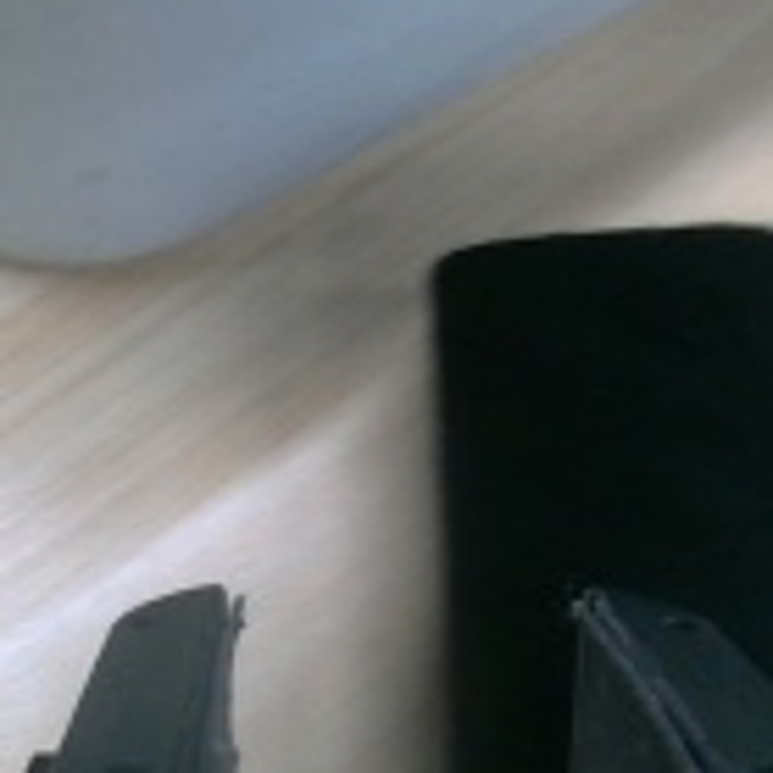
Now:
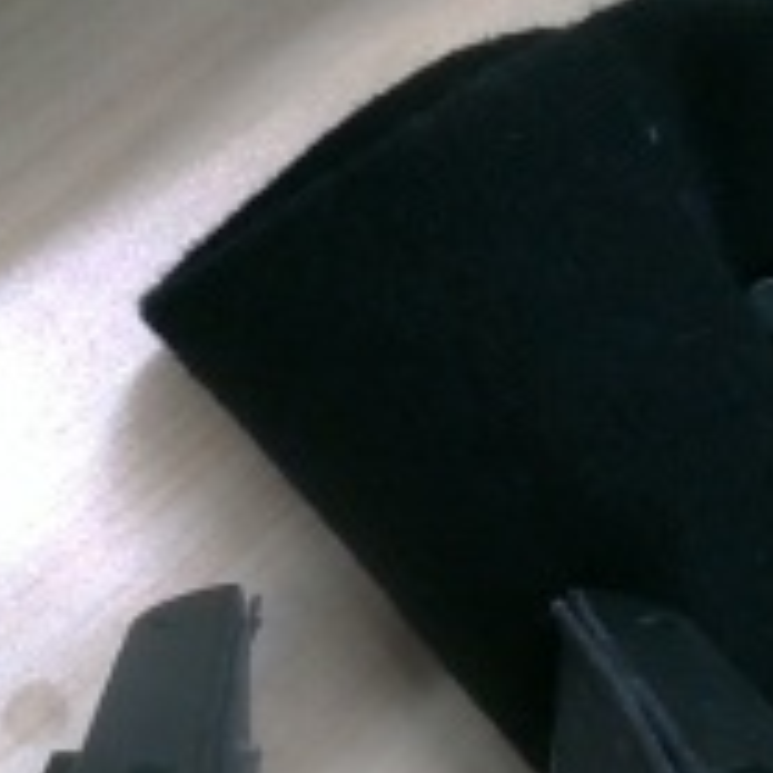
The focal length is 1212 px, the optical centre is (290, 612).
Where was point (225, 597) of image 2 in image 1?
on the gripper
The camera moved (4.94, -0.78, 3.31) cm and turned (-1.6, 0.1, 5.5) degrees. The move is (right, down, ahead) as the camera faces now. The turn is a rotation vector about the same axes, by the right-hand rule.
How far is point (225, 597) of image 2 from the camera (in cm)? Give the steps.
Same point in image 1: it moves with the camera, so can't triangulate
Estimated depth ≈ 10.1 cm
